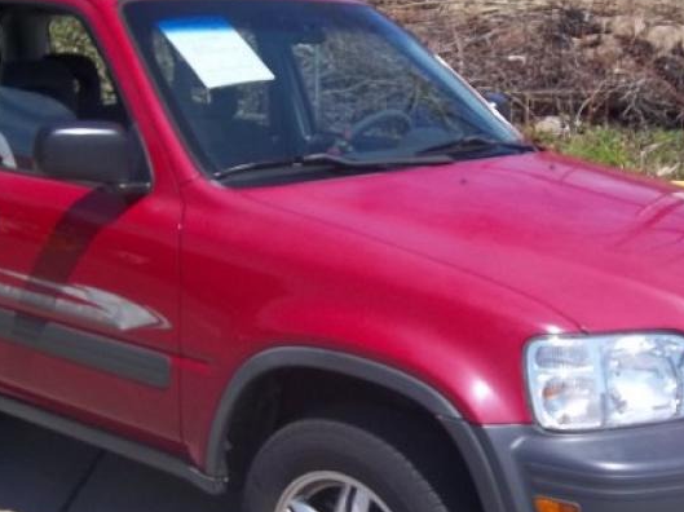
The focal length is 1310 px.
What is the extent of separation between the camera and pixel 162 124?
3.78m

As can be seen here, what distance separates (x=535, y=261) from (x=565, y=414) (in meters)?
0.42

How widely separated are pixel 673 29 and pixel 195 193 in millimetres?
10424

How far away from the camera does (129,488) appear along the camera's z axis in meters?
4.94

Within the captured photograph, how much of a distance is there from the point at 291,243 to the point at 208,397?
53cm

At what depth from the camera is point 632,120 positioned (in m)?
12.5

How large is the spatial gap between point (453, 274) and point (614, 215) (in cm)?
74

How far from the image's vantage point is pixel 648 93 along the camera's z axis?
491 inches

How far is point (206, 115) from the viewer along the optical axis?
3890mm

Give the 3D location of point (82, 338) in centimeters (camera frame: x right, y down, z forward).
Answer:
(-79, 25, 394)

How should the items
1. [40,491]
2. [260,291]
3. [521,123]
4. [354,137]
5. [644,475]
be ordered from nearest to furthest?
[644,475]
[260,291]
[354,137]
[40,491]
[521,123]

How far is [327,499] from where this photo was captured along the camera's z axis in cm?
350

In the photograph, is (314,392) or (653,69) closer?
(314,392)

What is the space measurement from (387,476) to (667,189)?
1.52 meters

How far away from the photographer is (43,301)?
4035 millimetres

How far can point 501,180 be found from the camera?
3941mm

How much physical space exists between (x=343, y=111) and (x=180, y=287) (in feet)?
3.10

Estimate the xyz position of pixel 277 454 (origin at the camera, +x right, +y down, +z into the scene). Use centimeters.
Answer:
(-17, 53, 348)

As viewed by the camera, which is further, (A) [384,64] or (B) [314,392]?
(A) [384,64]

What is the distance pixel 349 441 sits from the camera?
10.8ft

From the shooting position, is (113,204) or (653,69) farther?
(653,69)

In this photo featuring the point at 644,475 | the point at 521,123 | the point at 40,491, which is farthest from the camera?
the point at 521,123

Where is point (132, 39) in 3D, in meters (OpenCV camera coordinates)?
(-0.63, -0.65, 3.97)
